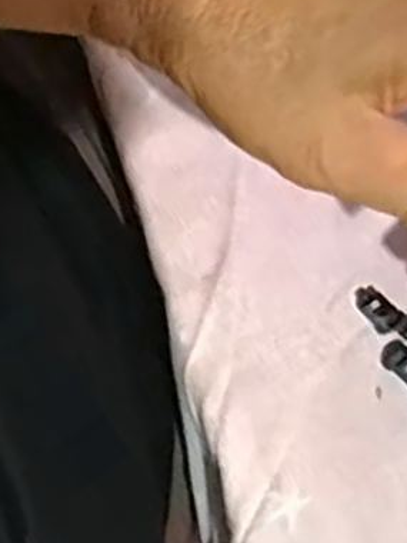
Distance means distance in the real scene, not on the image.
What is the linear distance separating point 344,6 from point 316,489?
169 millimetres

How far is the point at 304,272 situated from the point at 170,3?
128 millimetres

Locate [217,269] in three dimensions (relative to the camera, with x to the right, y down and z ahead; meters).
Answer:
(0.005, -0.001, 0.324)

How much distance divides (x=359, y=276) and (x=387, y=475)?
69mm

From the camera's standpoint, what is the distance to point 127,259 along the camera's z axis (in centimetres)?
37.2

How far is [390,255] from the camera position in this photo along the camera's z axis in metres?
0.331

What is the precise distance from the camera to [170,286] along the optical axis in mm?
323

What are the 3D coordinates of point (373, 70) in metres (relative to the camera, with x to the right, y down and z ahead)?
(0.042, -0.049, 0.222)

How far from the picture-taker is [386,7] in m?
0.215

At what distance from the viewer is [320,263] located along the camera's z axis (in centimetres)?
32.9

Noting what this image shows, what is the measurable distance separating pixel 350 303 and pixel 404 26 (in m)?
0.133

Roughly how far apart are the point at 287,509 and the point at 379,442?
0.039 meters

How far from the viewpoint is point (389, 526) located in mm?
318

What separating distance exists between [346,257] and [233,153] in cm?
5.5

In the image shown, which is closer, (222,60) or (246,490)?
(222,60)

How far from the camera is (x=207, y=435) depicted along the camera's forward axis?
0.320 metres

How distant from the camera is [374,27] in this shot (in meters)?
0.217

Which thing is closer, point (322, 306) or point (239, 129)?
point (239, 129)

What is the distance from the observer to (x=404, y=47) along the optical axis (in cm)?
21.6

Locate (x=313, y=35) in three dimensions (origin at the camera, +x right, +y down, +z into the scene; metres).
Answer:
(0.027, -0.058, 0.222)

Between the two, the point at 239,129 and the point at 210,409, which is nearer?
the point at 239,129
